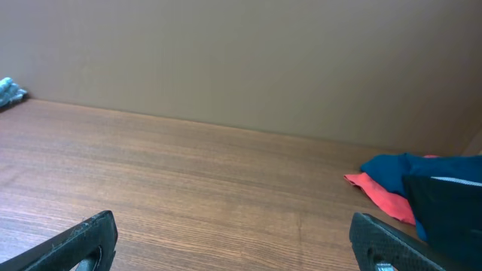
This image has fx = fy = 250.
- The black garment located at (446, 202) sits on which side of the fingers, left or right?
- right
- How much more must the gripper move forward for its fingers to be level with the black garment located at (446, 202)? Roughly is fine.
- approx. 8 inches
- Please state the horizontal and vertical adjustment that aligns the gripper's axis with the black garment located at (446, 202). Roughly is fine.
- 12 inches to the right / 6 inches down
